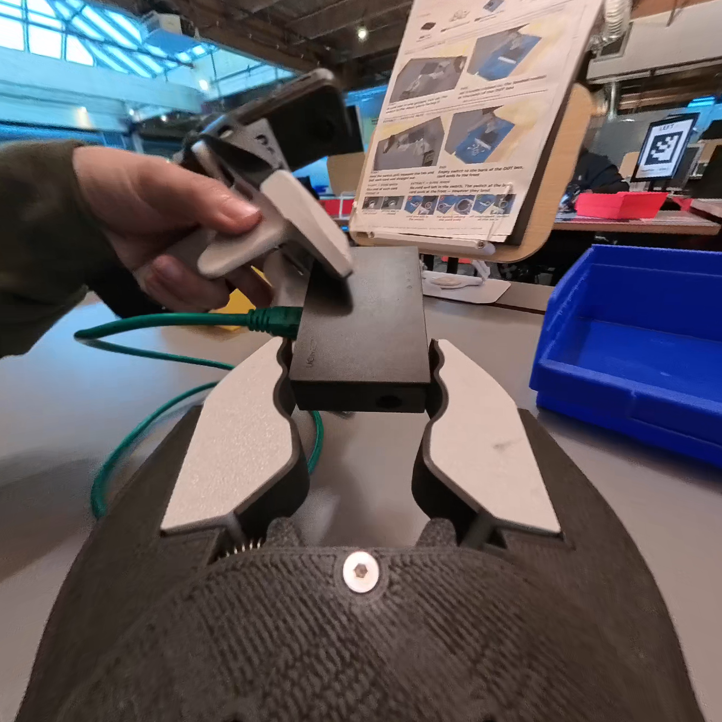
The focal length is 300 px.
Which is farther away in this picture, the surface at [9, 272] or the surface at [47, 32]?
the surface at [47, 32]
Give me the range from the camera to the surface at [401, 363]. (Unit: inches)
4.4 in
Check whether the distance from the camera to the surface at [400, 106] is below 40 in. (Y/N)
Y
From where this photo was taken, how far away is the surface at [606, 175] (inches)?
65.2 in
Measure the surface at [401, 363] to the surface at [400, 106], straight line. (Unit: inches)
24.1 in
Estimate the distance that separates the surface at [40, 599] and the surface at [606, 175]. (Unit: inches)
94.9 in
